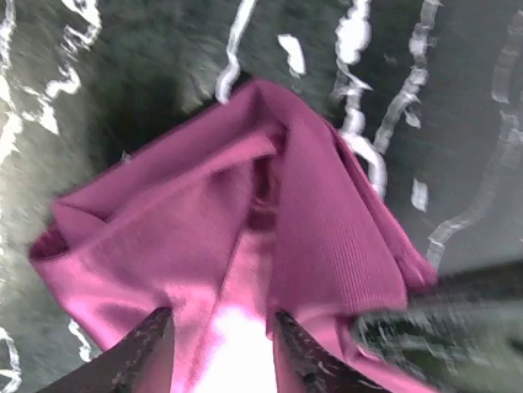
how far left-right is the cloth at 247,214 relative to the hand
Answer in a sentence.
My estimate is 0.7 centimetres to the right.
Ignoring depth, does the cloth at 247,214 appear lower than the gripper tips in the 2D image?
No.
